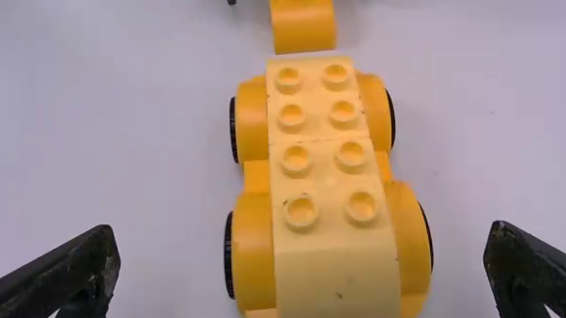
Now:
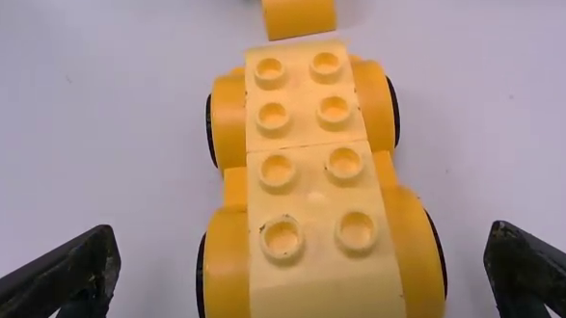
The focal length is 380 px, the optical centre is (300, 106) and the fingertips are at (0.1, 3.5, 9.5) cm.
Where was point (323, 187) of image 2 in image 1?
[334, 173]
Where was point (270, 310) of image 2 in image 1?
[291, 269]
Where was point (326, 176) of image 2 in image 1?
[336, 165]
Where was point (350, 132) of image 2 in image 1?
[356, 130]
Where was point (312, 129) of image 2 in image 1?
[325, 127]
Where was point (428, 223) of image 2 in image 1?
[419, 208]
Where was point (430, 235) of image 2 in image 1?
[421, 219]
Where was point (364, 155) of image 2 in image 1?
[367, 149]
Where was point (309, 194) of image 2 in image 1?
[323, 178]
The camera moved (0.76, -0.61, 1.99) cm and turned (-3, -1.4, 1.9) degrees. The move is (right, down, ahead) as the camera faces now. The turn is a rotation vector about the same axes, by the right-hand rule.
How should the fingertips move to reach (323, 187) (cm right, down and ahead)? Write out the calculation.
Same point in image 1: (334, 173)
Lens distortion: small
Corrected for the turn = (334, 173) rotated by (3, 1.4, -1.9) degrees = (345, 151)
Parallax in y = 151 - 187 = -36 px
Pixels from centre = 151 - 106 = 45 px
Depth = (focal length × move down - pixels from centre × move ahead) / parallax = (380 × (-0.61) - 45 × 1.99) / (-36) = (-231.8 - 89.55) / (-36) = -321.35 / (-36) = 8.9 cm
Right of the camera = (x - centre x) × depth / focal length = (323 - 300) × 8.9 / 380 = 0.5 cm
Down from the camera = (y - centre y) × depth / focal length = (187 - 106) × 8.9 / 380 = 1.9 cm
From the fingertips = (right, down, depth) - fingertips = (0.5, 1.9, 8.9) - (0.1, 3.5, 9.5) = (0.4, -1.6, -0.6) cm
If I closed now, would that point be between the fingertips? maybe
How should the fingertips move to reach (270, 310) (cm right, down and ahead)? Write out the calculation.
Same point in image 1: (291, 269)
Lens distortion: small
Corrected for the turn = (291, 269) rotated by (3, 1.4, -1.9) degrees = (305, 246)
Parallax in y = 246 - 310 = -64 px
Pixels from centre = 246 - 106 = 140 px
Depth = (focal length × move down - pixels from centre × move ahead) / parallax = (380 × (-0.61) - 140 × 1.99) / (-64) = (-231.8 - 278.6) / (-64) = -510.4 / (-64) = 8.0 cm
Right of the camera = (x - centre x) × depth / focal length = (270 - 300) × 8.0 / 380 = -0.6 cm
Down from the camera = (y - centre y) × depth / focal length = (310 - 106) × 8.0 / 380 = 4.3 cm
From the fingertips = (right, down, depth) - fingertips = (-0.6, 4.3, 8.0) - (0.1, 3.5, 9.5) = (-0.7, 0.8, -1.5) cm
If I closed now, would that point be between the fingertips? yes
